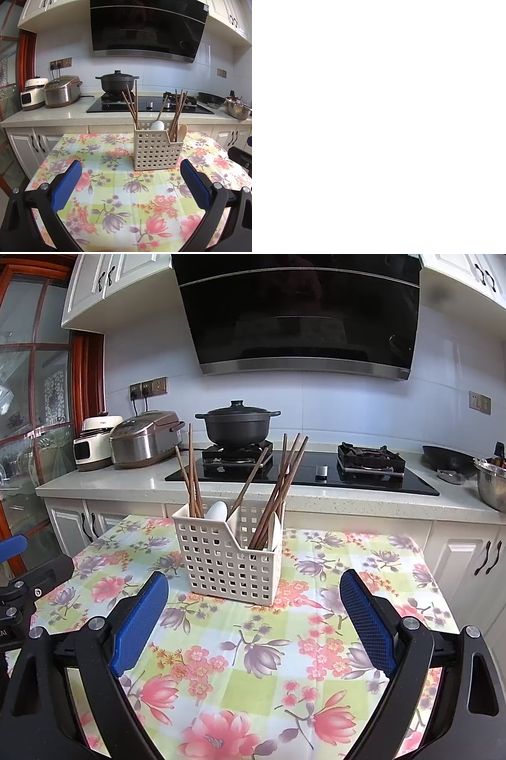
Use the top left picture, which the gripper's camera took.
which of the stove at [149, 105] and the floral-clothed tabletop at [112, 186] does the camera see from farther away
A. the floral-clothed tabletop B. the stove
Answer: B.
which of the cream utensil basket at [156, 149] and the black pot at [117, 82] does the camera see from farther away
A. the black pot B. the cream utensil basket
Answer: A.
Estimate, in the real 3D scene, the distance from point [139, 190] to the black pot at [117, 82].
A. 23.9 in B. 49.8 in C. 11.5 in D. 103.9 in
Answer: A.
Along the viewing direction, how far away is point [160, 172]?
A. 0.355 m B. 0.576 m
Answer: A.
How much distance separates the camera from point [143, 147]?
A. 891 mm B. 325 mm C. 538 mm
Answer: B.
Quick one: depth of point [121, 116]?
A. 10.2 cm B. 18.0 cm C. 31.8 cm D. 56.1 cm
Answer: D.
